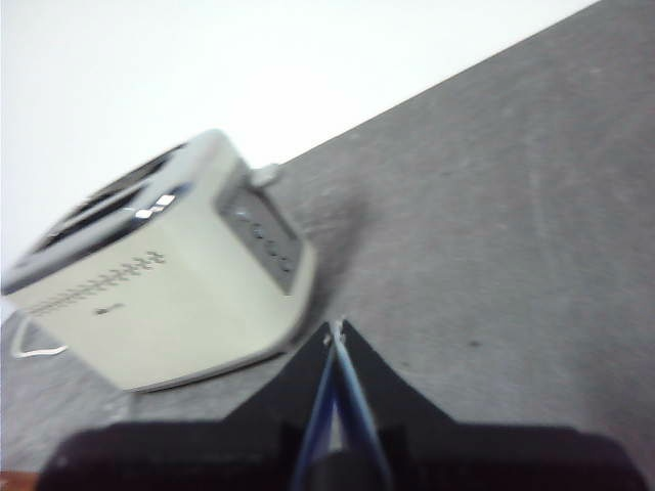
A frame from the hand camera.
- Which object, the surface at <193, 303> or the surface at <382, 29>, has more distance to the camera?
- The surface at <382, 29>.
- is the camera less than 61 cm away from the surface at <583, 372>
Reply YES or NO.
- YES.
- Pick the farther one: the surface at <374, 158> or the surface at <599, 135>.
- The surface at <374, 158>.
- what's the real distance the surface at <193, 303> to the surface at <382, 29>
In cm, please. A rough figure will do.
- 52 cm.
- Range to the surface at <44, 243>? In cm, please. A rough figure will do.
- 43 cm.
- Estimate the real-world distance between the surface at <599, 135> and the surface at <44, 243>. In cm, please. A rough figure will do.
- 52 cm.
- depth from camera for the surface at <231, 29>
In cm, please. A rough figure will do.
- 70 cm.
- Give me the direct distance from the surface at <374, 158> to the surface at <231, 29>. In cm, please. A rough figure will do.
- 30 cm.
